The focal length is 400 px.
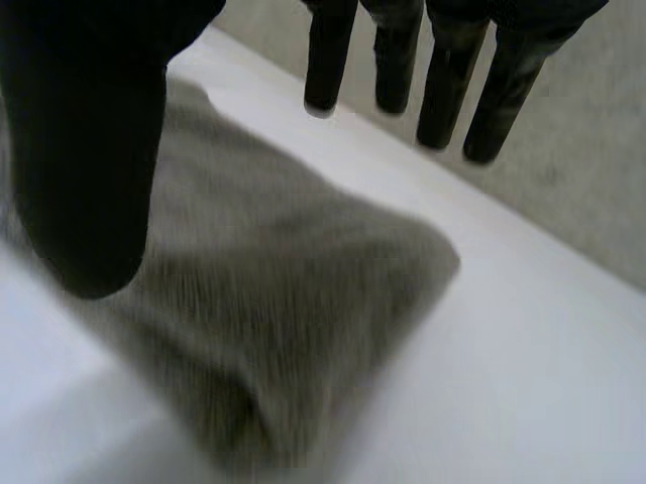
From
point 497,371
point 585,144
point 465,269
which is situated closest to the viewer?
point 497,371

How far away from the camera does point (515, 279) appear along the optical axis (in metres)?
0.45

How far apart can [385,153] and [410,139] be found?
0.333 feet

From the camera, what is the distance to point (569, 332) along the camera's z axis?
16.07 inches

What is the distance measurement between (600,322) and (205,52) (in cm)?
70.1

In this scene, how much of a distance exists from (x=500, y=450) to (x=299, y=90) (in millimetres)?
617

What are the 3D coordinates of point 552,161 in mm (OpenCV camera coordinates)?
(339, -112, 574)

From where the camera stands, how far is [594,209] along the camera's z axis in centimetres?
55.8

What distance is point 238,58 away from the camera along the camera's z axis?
28.37 inches

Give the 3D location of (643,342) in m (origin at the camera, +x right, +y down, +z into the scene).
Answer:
(0.364, 0.117, 0.442)

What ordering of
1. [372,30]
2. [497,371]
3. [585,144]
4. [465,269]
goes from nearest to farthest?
1. [497,371]
2. [465,269]
3. [585,144]
4. [372,30]

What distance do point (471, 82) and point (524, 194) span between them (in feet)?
0.62

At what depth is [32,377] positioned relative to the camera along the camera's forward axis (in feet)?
0.69

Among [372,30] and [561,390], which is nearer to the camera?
[561,390]

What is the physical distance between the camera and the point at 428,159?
65.9 cm

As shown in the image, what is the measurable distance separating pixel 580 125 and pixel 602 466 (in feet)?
1.45

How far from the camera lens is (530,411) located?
30.8cm

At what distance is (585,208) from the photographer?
1.846 feet

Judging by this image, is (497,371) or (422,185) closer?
(497,371)

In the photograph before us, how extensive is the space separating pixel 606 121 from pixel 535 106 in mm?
90

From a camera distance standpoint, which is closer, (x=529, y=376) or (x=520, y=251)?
(x=529, y=376)

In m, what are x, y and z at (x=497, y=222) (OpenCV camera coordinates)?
(0.247, -0.023, 0.551)

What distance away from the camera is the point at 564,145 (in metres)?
0.56
